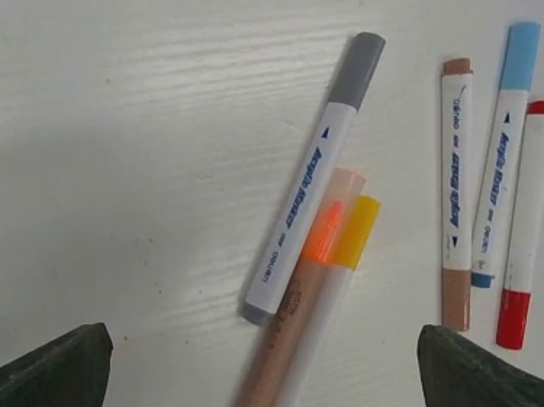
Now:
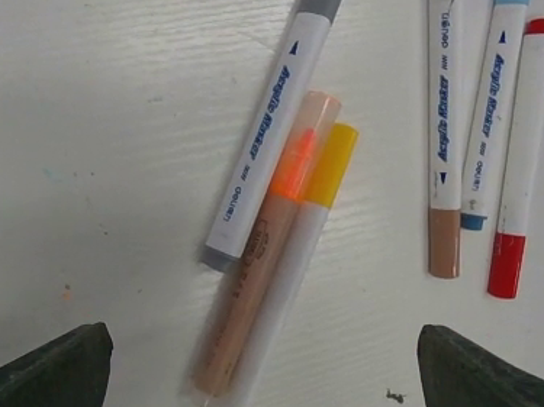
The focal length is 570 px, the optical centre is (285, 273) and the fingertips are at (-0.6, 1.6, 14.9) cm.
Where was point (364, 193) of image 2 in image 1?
[385, 255]
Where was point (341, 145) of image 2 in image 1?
[365, 214]
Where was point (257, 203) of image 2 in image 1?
[291, 266]
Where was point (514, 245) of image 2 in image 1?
[520, 301]
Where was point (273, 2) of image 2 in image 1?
[307, 93]
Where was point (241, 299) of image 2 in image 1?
[275, 349]
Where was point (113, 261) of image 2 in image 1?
[165, 316]
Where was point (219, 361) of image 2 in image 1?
[255, 406]
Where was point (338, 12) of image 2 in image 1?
[363, 101]
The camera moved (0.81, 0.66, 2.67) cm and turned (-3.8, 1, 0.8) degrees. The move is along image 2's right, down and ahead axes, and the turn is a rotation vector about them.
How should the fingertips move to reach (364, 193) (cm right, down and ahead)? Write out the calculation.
Match in image 1: (385, 255)
Lens distortion: small
Without the rotation = (385, 255) rotated by (3.8, -1, -0.8) degrees = (375, 216)
Shift in y = 216 - 193 = 23 px
Pixels from centre = 216 - 273 = -57 px
Depth = (focal length * move down - pixels from centre * move ahead) / shift = (570 * 0.66 - (-57) * 2.67) / 23 = (376.2 - (-152.19)) / 23 = 528.39 / 23 = 23.0 cm
Right of the camera = (x - centre x) * depth / focal length = (364 - 285) * 23.0 / 570 = 3.2 cm
Down from the camera = (y - centre y) * depth / focal length = (193 - 273) * 23.0 / 570 = -3.2 cm
Offset = (right, down, depth) - fingertips = (3.2, -3.2, 23.0) - (-0.6, 1.6, 14.9) = (3.8, -4.8, 8.1) cm
Between the fingers? no
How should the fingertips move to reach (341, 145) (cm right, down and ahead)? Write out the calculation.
Match in image 1: (365, 214)
Lens distortion: small
Without the rotation = (365, 214) rotated by (3.8, -1, -0.8) degrees = (354, 175)
Shift in y = 175 - 145 = 30 px
Pixels from centre = 175 - 273 = -98 px
Depth = (focal length * move down - pixels from centre * move ahead) / shift = (570 * 0.66 - (-98) * 2.67) / 30 = (376.2 - (-261.66)) / 30 = 637.86 / 30 = 21.3 cm
Right of the camera = (x - centre x) * depth / focal length = (341 - 285) * 21.3 / 570 = 2.1 cm
Down from the camera = (y - centre y) * depth / focal length = (145 - 273) * 21.3 / 570 = -4.8 cm
Offset = (right, down, depth) - fingertips = (2.1, -4.8, 21.3) - (-0.6, 1.6, 14.9) = (2.7, -6.4, 6.4) cm
Between the fingers? no
